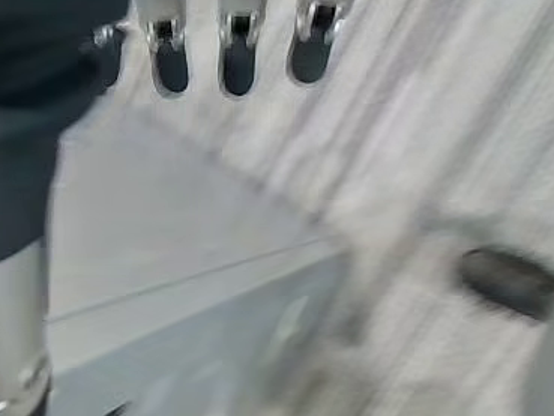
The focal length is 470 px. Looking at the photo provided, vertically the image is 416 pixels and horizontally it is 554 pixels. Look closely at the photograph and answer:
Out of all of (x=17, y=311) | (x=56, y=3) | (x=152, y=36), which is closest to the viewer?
(x=56, y=3)

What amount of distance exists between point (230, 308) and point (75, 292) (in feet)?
0.463

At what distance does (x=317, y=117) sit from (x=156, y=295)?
0.417m

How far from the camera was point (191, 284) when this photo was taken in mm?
379

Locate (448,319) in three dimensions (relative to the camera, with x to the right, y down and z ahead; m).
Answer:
(0.209, 0.138, 0.642)

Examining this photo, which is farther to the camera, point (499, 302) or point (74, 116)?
point (499, 302)

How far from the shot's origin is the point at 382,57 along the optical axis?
2.151ft

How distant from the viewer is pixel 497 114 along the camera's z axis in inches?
24.30

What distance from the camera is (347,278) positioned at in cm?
67.8

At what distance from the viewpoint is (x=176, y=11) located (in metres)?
0.165

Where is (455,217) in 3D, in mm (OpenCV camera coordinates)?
(216, 10, 634)

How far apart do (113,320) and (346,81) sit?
0.490 meters

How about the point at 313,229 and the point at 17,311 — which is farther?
the point at 313,229

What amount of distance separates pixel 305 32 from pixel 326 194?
0.517 m

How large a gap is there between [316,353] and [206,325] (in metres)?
0.358

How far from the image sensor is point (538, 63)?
0.602 metres

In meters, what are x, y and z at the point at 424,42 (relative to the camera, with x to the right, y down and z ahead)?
(0.182, -0.210, 0.639)

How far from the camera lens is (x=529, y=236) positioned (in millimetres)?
611

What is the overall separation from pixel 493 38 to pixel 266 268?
394 mm

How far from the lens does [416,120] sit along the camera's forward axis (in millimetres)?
645

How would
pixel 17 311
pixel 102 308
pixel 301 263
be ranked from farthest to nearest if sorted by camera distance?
pixel 301 263
pixel 102 308
pixel 17 311

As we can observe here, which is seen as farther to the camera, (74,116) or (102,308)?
(102,308)

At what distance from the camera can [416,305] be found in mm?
652
